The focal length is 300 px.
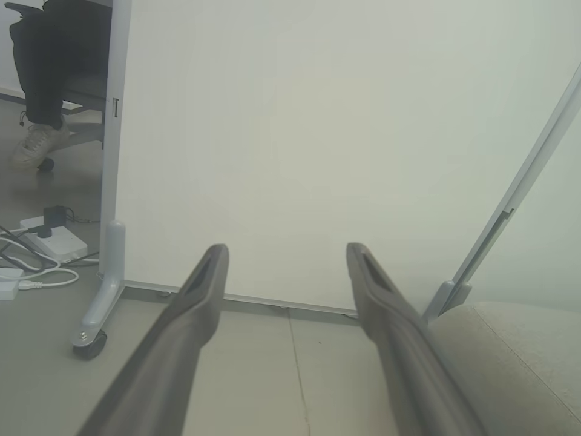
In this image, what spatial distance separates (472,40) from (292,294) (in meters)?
0.749

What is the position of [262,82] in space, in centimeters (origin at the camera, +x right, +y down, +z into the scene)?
(-5.5, -27.0, 60.0)

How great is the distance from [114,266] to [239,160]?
0.410 m

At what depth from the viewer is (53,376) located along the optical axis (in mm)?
564

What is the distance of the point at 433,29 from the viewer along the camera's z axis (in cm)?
60.3

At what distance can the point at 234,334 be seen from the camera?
79.9 cm

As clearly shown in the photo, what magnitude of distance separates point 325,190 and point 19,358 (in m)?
0.754

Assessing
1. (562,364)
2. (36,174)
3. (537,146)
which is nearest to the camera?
(562,364)

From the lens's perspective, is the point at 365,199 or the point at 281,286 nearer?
the point at 365,199

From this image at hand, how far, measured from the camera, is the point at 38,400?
1.691ft

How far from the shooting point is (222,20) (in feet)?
1.788

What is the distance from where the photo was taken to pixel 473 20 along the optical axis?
1.982 feet

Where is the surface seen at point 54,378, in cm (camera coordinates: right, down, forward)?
(-47.3, 32.2, 56.1)

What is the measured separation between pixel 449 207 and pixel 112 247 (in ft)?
2.861

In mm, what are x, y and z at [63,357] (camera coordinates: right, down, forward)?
(-486, 299, 605)

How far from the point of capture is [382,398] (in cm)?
73.3

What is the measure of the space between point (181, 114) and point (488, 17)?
663 millimetres

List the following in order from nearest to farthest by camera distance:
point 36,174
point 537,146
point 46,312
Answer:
point 46,312, point 537,146, point 36,174

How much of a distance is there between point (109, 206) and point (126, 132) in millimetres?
176

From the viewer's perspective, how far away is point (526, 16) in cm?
61.3

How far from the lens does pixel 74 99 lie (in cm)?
125.4

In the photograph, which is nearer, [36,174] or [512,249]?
[512,249]

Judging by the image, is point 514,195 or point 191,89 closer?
point 191,89
